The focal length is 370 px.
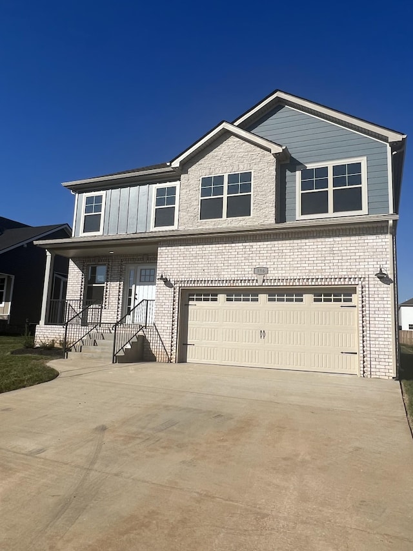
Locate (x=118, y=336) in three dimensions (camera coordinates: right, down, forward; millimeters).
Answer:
(-2827, 1947, 11969)

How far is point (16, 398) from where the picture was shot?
263 inches

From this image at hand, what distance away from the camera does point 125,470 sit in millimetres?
3777

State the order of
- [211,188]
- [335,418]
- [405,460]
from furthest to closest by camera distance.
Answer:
[211,188] > [335,418] > [405,460]

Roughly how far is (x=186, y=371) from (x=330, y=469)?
21.3 ft

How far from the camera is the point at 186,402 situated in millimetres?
6602

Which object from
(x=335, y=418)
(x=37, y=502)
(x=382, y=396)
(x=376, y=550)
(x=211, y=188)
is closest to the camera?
(x=376, y=550)

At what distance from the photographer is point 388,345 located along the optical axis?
31.2ft

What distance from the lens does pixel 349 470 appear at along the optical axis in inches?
153

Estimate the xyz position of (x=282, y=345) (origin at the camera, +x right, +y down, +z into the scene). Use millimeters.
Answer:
(2206, 2029, 10758)

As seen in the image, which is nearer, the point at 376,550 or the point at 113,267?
the point at 376,550

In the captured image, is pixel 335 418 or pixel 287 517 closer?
pixel 287 517

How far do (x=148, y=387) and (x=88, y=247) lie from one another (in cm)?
783

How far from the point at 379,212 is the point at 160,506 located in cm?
997

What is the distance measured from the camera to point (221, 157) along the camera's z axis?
502 inches

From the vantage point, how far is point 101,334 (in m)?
12.9

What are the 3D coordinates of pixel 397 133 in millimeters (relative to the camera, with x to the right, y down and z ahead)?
(5500, -4081, 10719)

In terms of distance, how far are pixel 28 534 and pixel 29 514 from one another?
0.29 m

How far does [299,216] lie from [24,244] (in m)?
19.4

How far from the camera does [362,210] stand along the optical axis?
35.6 ft

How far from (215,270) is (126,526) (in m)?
9.29

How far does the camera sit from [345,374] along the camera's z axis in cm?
997

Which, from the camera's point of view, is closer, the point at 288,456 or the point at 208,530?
the point at 208,530
